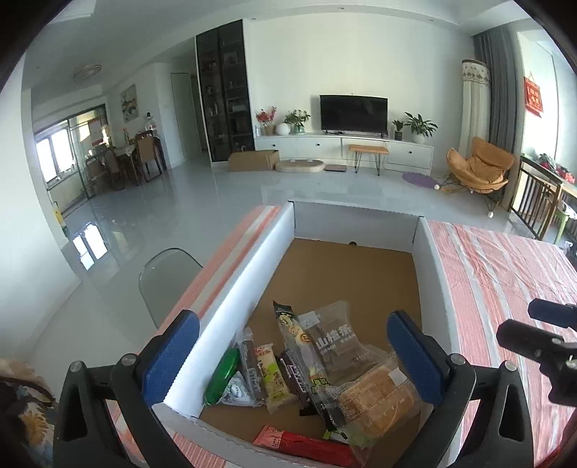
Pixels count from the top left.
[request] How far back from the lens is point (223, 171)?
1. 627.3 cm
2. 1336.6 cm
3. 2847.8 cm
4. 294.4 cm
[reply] 4. 294.4 cm
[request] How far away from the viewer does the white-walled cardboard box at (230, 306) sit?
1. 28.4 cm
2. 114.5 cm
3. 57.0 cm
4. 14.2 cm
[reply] 1. 28.4 cm
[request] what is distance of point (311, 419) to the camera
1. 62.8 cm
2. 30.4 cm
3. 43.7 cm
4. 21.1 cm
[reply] 4. 21.1 cm
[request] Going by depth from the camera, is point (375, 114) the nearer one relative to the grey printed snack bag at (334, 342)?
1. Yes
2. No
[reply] 2. No
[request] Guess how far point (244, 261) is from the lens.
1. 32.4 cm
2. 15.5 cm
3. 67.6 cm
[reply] 1. 32.4 cm
